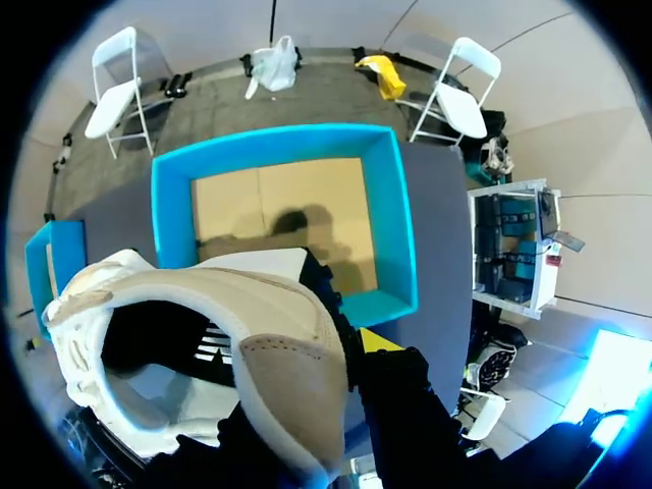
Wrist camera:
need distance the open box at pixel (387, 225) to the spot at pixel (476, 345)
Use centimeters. 154.4cm
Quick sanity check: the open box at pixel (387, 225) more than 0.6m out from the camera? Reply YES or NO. NO
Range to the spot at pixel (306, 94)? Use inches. 43.4in
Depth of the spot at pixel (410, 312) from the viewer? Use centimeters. 32.4cm
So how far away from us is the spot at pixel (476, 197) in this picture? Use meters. 1.304m
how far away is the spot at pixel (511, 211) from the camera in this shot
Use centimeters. 102.8cm
